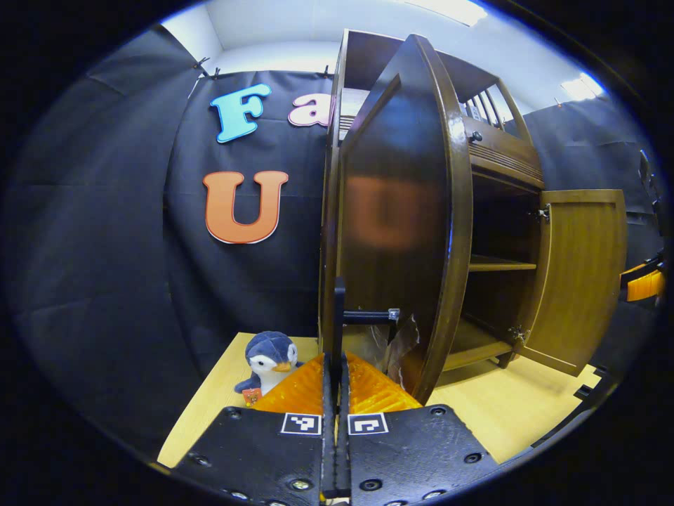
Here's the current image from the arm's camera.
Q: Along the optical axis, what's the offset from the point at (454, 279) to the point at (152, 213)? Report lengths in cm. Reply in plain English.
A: About 43.0 centimetres further away.
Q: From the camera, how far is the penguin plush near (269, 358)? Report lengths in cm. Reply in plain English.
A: The penguin plush near (269, 358) sits about 32.0 centimetres away.
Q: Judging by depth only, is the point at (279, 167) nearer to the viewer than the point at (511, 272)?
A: No.
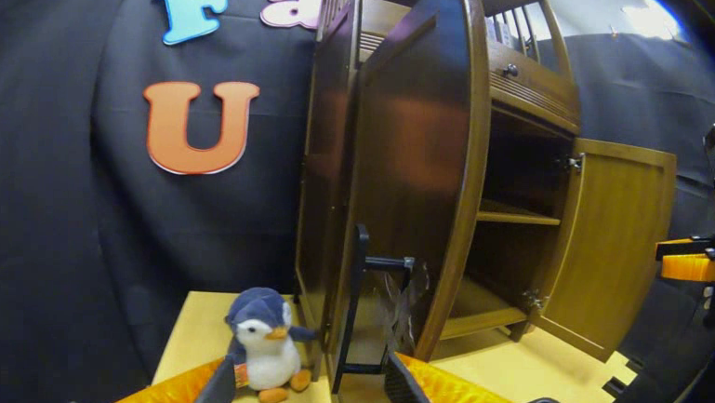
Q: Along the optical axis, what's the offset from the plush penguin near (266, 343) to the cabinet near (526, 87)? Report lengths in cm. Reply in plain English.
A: About 9.4 centimetres further away.
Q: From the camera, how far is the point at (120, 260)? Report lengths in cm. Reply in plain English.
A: The point at (120, 260) sits about 62.1 centimetres away.
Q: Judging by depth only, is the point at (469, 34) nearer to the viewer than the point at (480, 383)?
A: Yes.
